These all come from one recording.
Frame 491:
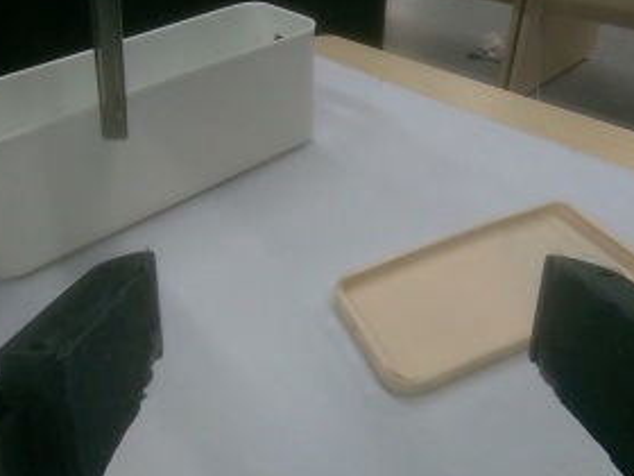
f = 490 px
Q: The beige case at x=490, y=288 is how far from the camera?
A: 0.285m
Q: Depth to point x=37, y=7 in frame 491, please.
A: 0.756m
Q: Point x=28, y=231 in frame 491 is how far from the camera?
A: 0.297m
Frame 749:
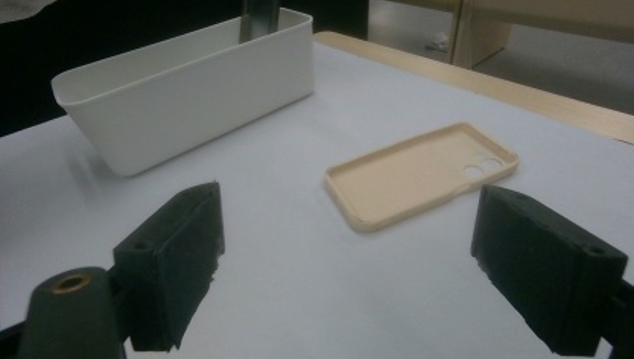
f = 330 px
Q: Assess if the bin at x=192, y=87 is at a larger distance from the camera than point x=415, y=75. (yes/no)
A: No
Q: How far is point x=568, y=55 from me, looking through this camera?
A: 1.895m
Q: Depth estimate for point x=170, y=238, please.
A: 0.067m
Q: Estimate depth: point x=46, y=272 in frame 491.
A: 0.316m
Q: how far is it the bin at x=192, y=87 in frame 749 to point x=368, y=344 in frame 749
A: 0.285m
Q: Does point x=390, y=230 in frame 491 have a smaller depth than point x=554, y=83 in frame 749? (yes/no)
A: Yes
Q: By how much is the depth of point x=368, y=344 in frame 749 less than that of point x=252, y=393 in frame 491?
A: 0.039m
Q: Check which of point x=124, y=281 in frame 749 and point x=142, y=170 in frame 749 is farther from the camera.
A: Point x=142, y=170 in frame 749
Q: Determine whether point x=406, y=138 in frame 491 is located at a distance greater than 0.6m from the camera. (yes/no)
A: No
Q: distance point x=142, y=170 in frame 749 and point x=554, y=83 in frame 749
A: 2.008m
